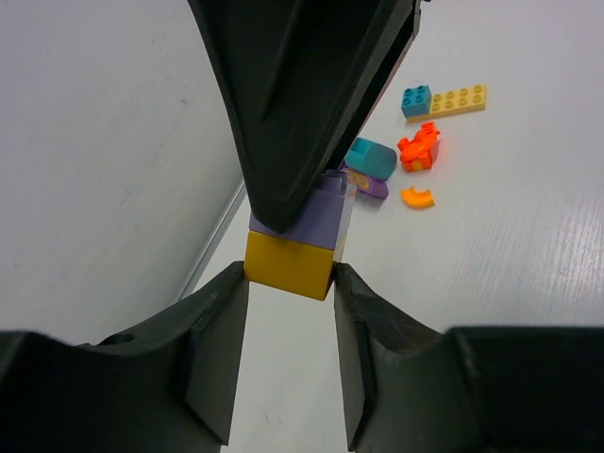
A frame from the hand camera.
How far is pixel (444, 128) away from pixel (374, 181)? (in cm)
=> Around 11.4 centimetres
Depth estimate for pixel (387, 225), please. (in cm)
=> Around 42.5 centimetres
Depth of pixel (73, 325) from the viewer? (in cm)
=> Around 49.7 centimetres
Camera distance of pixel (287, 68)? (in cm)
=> Around 10.5 centimetres
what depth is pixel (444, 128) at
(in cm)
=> Around 45.0 centimetres
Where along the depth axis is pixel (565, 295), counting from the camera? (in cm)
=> Around 30.0 centimetres
